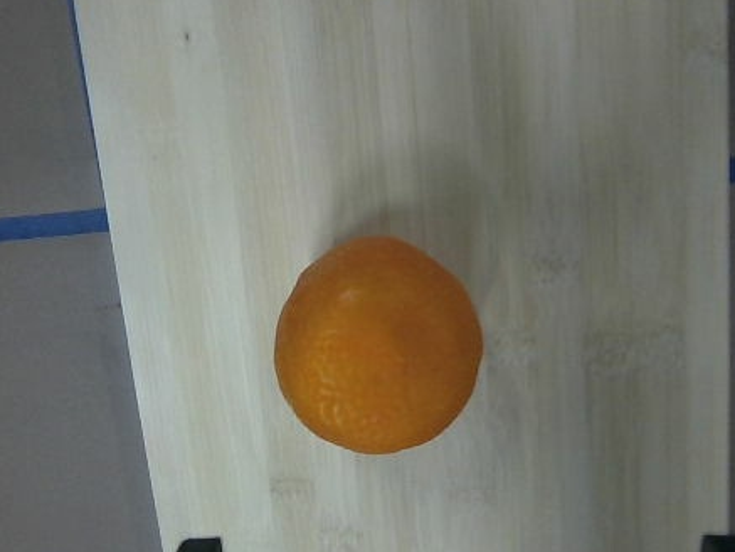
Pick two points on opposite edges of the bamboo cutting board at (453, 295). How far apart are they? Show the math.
True span ≈ 24.1 cm
Endpoints: (124, 302), (726, 291)
Apparent span = √((726 - 124)² + (302 - 291)²) = 602 px
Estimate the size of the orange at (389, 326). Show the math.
True span ≈ 7.0 cm
Endpoints: (327, 440), (429, 256)
Apparent span = √((429 - 327)² + (440 - 256)²) = 210 px
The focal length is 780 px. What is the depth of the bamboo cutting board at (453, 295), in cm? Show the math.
Depth = focal length × true span / apparent span = 780 × 24.1 / 602 = 31.2 cm
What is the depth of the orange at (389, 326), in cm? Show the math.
Depth = focal length × true span / apparent span = 780 × 7.0 / 210 = 26.0 cm
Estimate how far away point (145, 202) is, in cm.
31.3
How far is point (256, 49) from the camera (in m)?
0.295
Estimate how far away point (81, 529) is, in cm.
36.5
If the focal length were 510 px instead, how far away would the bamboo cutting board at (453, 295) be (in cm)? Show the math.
Depth = focal length × true span / apparent span = 510 × 24.1 / 602 = 20.4 cm
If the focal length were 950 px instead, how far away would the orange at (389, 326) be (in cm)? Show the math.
Depth = focal length × true span / apparent span = 950 × 7.0 / 210 = 31.7 cm
